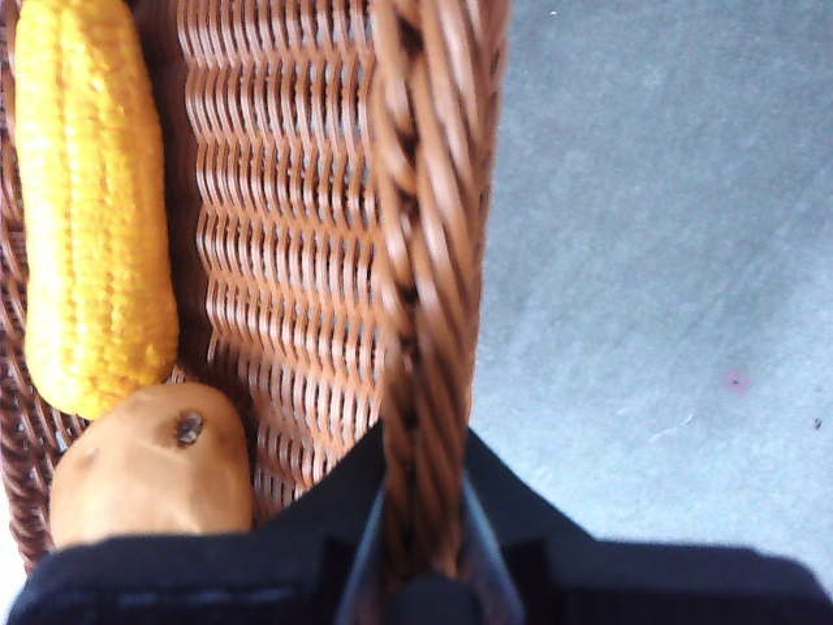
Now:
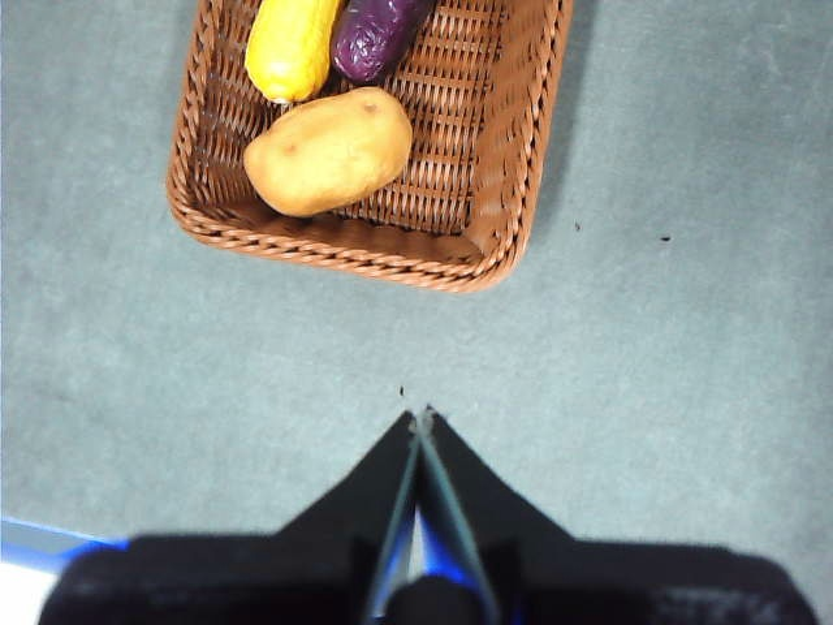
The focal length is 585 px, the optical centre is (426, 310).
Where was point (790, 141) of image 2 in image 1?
out of view
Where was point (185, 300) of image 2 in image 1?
hidden
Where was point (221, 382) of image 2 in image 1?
hidden
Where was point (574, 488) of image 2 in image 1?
out of view
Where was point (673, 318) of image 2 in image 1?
out of view
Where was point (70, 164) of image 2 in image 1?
hidden
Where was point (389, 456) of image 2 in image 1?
on the gripper
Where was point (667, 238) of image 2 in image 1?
out of view
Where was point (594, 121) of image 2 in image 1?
out of view
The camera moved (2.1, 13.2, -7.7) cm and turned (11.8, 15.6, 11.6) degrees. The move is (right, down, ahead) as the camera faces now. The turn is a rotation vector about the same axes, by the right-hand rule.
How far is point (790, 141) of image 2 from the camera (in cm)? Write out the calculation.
Same point in image 1: out of view, so can't triangulate
Depth ≈ 36.2 cm
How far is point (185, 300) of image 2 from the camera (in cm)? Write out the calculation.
Same point in image 1: hidden, so can't triangulate
Depth ≈ 37.6 cm
